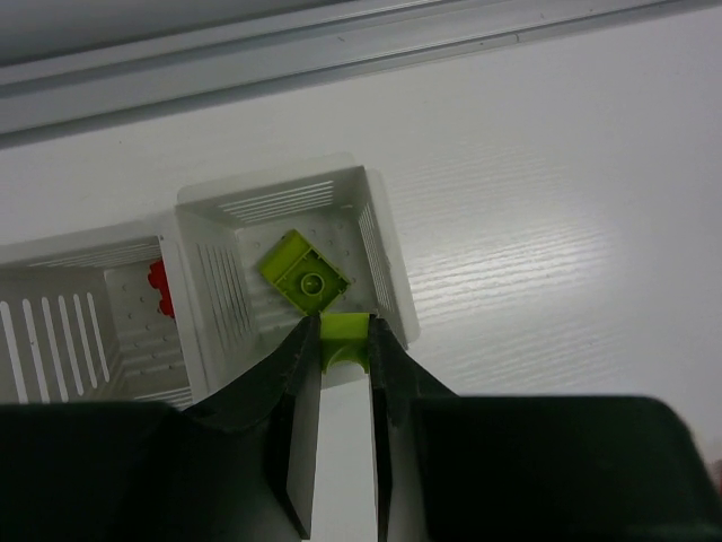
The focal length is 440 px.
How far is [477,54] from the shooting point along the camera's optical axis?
0.928 feet

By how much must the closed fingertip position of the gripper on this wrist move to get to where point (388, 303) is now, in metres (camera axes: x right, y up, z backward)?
(0.017, 0.004, -0.048)

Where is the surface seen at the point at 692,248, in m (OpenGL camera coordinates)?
(0.219, 0.015, -0.293)

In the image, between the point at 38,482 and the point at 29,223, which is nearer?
the point at 38,482

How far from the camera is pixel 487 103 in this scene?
28.3 centimetres

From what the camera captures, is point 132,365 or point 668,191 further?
point 668,191

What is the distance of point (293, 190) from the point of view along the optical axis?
18.7cm

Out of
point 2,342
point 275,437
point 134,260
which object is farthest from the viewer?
point 134,260

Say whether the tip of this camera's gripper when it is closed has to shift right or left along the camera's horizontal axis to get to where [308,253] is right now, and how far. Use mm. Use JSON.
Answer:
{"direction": "left", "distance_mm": 26}

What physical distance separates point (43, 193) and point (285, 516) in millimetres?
272

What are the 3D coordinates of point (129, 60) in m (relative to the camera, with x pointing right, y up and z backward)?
(-0.151, 0.135, -0.280)

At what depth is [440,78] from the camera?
0.920 feet

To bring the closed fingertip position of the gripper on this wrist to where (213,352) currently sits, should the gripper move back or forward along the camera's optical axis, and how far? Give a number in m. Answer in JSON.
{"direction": "forward", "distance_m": 0.019}

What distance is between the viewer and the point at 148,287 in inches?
10.33

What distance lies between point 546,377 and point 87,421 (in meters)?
0.293

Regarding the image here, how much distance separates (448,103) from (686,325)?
21.7 cm

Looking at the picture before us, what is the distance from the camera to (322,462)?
0.896 ft

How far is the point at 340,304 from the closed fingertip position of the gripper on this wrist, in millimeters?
119

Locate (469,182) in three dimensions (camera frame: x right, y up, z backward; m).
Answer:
(0.067, 0.057, -0.282)

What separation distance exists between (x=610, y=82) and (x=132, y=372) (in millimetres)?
354

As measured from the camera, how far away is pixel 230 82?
0.283m

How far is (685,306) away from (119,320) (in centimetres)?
36.2

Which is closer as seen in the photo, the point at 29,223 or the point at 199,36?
the point at 29,223

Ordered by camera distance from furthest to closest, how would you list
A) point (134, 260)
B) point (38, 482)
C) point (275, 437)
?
point (134, 260) > point (275, 437) > point (38, 482)

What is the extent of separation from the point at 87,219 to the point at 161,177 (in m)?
0.050

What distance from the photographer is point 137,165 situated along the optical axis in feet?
0.869

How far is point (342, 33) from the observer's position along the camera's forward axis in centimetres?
28.8
